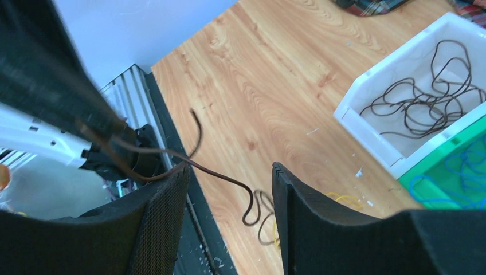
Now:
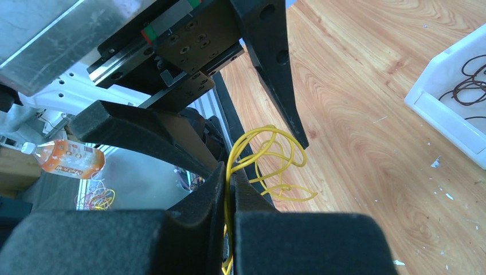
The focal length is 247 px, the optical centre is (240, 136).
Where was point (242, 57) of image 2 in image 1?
[177, 59]
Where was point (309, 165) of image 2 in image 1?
[248, 177]
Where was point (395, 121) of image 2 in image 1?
[326, 133]
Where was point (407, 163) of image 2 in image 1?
[336, 173]
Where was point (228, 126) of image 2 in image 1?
[164, 135]
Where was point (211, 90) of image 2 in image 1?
[144, 95]
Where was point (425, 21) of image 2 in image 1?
[348, 39]
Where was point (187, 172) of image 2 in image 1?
[118, 187]
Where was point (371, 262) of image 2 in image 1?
on the gripper
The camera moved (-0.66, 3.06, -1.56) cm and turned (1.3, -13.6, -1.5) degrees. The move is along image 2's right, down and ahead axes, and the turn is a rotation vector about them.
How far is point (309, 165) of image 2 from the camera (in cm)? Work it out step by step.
In image 1: (248, 177)
Lens distortion: small
With the camera's turn undone = (248, 177) rotated by (-1.3, 13.6, 1.5) degrees = (307, 185)
Parallax in y = 185 - 165 = 20 px
Pixels from centre = 185 - 136 = 49 px
Depth = (focal length * move down - pixels from centre * move ahead) / parallax = (247 * 3.06 - 49 * (-1.56)) / 20 = (755.82 - (-76.44)) / 20 = 832.26 / 20 = 41.6 cm
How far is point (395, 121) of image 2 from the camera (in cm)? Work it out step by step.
In image 1: (326, 133)
Lens distortion: small
With the camera's turn undone = (326, 133) rotated by (-1.3, 13.6, 1.5) degrees = (399, 142)
Parallax in y = 142 - 121 = 21 px
Pixels from centre = 142 - 136 = 6 px
Depth = (focal length * move down - pixels from centre * move ahead) / parallax = (247 * 3.06 - 6 * (-1.56)) / 21 = (755.82 - (-9.36)) / 21 = 765.18 / 21 = 36.4 cm
